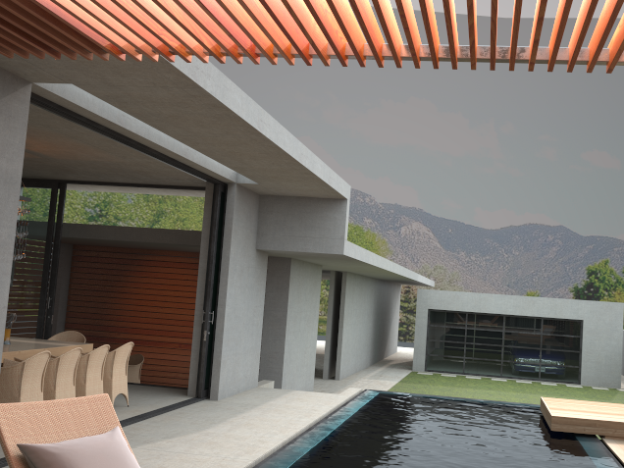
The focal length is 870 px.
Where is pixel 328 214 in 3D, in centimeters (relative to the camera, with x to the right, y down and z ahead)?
(27, -33, 1438)

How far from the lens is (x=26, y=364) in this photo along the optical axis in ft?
29.7

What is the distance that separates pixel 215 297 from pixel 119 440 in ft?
30.6

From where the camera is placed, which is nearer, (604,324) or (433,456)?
(433,456)

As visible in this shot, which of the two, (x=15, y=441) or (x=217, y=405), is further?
(x=217, y=405)

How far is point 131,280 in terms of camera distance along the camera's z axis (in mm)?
18221

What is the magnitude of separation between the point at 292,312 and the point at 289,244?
3493 mm

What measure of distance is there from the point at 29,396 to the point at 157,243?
20.7ft

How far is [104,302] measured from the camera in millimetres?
20243

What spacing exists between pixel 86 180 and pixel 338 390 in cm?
942

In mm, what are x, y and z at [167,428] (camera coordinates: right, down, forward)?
(-1685, 2263, 10267)

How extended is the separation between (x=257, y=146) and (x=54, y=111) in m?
2.33

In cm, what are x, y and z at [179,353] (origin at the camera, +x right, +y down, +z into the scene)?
(-271, 244, 1788)

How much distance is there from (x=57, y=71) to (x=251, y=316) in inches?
325

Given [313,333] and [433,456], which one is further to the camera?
[313,333]

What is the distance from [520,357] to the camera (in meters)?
28.9

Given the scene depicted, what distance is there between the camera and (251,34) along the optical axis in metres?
4.79

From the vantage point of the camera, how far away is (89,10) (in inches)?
180

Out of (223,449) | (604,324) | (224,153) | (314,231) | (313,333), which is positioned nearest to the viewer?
(223,449)

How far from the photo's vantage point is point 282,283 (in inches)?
679

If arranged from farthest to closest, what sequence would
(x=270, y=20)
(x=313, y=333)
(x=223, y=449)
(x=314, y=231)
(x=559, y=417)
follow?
(x=313, y=333) → (x=314, y=231) → (x=559, y=417) → (x=223, y=449) → (x=270, y=20)

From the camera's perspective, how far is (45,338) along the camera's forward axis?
14.5 metres

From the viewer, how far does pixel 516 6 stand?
398 centimetres
